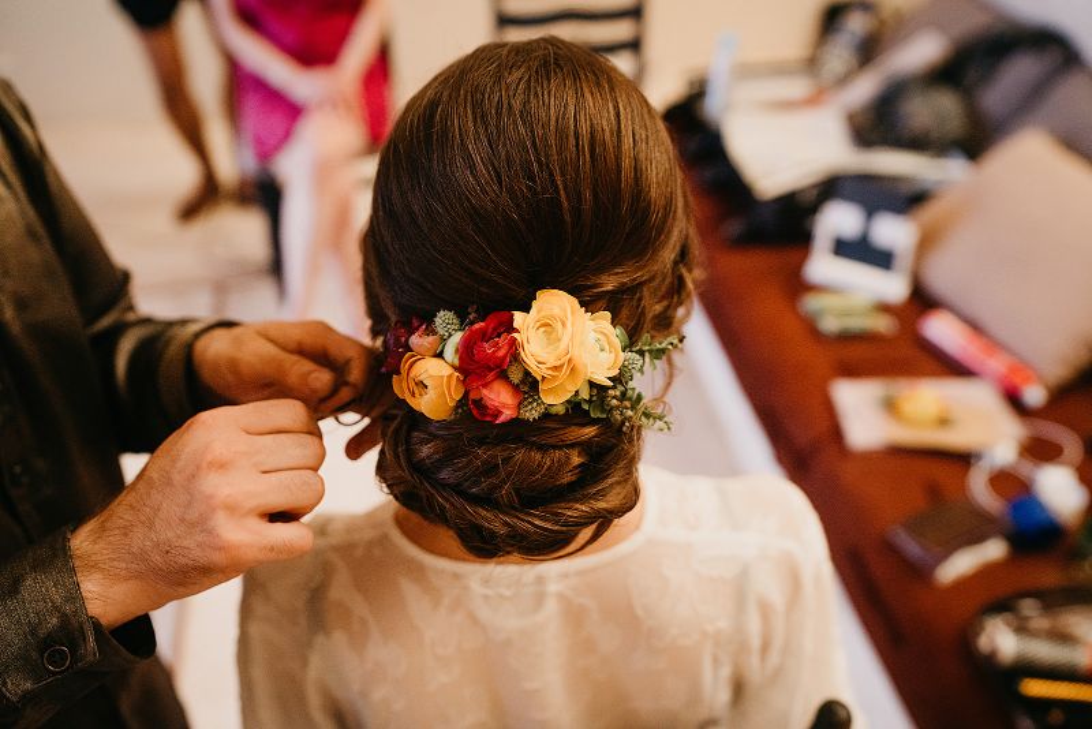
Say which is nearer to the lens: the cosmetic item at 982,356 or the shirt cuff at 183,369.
the shirt cuff
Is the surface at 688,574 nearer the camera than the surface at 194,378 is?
yes
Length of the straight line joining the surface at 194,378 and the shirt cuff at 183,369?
0.8 cm
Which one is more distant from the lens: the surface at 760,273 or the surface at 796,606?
the surface at 760,273
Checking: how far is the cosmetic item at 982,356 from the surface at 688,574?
58.7 cm
